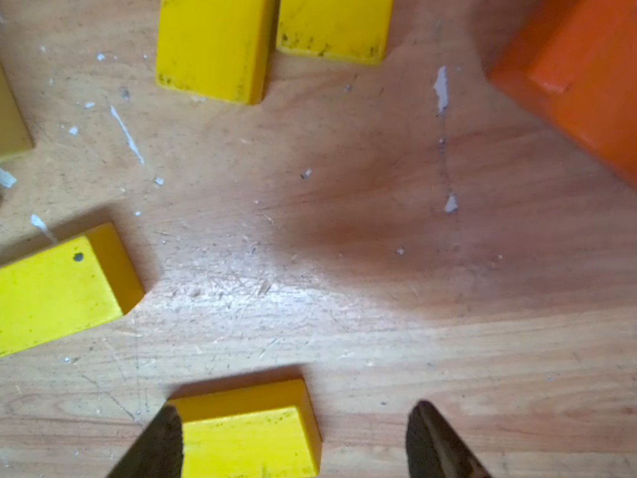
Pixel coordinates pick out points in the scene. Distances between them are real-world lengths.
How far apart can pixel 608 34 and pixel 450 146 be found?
0.151ft

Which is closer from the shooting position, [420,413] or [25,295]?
[420,413]

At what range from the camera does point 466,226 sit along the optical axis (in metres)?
0.129

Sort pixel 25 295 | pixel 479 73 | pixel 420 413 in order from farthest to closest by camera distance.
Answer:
pixel 25 295 > pixel 479 73 > pixel 420 413

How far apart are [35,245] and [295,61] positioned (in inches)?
4.74

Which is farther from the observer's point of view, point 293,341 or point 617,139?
point 293,341

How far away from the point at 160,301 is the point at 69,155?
2.35 inches

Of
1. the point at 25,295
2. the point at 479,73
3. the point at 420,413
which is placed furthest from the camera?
the point at 25,295

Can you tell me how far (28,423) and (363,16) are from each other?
20.8cm

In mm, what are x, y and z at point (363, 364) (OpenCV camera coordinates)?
(16, 42, 149)

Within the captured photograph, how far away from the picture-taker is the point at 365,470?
164 millimetres

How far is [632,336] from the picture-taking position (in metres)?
0.135

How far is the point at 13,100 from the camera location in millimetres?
131

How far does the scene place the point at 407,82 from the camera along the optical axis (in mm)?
118

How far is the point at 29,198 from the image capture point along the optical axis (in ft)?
0.469

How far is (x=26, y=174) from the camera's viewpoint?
14.0cm

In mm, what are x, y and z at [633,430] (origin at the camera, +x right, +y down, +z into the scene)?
(107, 60, 146)

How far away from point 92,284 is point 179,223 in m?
0.035

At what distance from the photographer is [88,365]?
0.164 m

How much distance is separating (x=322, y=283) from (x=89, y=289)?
0.266 ft

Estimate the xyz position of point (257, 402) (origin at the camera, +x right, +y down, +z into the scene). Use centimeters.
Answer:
(-2.3, 5.5, 14.9)

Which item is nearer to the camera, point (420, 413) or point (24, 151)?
point (420, 413)

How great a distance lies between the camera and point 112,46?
123 mm
